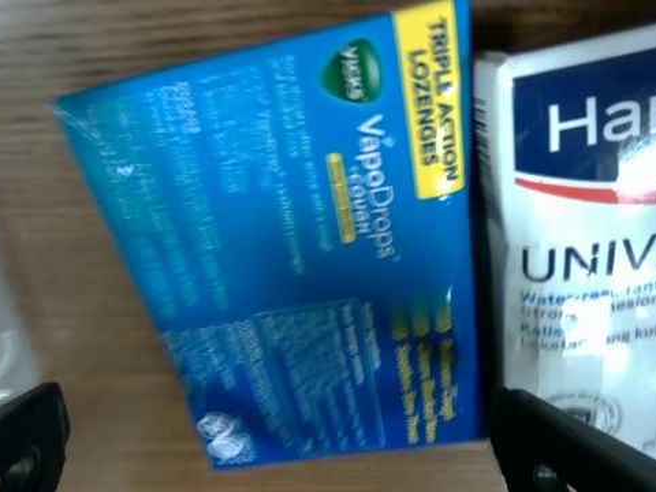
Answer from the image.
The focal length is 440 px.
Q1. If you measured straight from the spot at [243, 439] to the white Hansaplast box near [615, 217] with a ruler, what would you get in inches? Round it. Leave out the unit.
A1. 4

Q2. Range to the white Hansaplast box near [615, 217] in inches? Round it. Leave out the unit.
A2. 3

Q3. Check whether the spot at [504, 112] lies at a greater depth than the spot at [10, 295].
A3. no

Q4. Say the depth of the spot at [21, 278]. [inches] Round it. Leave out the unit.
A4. 5

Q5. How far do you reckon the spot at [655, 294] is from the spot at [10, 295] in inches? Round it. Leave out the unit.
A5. 7

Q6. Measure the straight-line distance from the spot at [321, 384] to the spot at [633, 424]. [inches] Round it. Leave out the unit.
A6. 3

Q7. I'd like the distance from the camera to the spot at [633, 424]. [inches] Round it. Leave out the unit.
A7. 4

